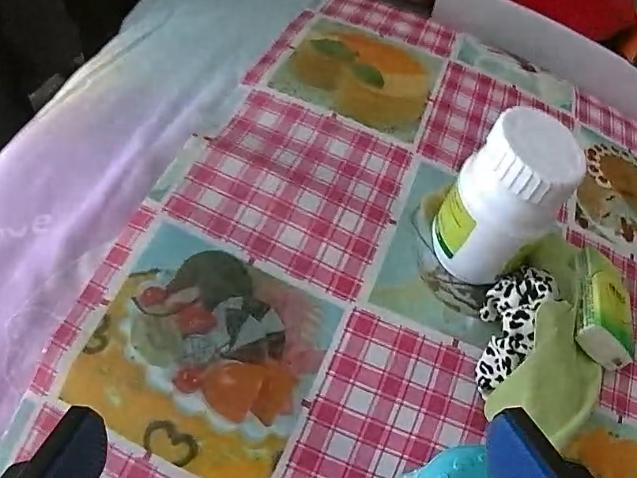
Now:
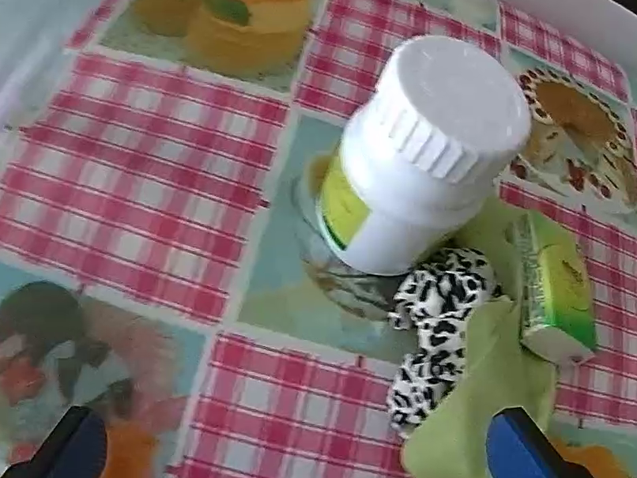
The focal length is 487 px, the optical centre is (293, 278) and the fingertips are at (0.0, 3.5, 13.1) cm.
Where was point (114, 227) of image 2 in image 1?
[280, 221]
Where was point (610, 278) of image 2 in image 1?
out of view
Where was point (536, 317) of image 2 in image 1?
[588, 319]
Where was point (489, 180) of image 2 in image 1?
[557, 208]
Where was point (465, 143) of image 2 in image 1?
[543, 176]
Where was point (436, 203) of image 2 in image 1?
[521, 219]
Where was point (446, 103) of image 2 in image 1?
[532, 152]
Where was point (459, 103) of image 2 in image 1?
[540, 152]
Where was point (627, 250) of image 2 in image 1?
out of view
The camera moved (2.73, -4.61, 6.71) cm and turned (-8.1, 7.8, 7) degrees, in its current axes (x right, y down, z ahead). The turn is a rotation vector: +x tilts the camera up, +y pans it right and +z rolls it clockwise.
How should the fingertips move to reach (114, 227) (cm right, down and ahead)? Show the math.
Match in image 1: (280, 221)
Lens distortion: too large to triangulate
Depth ~ 20.4 cm
Right of the camera ~ -7.9 cm
Down from the camera ~ -2.3 cm
From the fingertips = (right, down, depth) - fingertips = (-7.9, -2.3, 20.4) - (0.0, 3.5, 13.1) = (-7.9, -5.8, 7.3) cm
Would the fingertips close on that exact spot? no
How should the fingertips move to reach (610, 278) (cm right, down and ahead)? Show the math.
Match in image 1: out of view, so can't triangulate
Depth ~ 24.3 cm
Right of the camera ~ 18.7 cm
Down from the camera ~ 0.0 cm
From the fingertips = (right, down, depth) - fingertips = (18.7, 0.0, 24.3) - (0.0, 3.5, 13.1) = (18.7, -3.5, 11.2) cm
Would the fingertips close on that exact spot? no
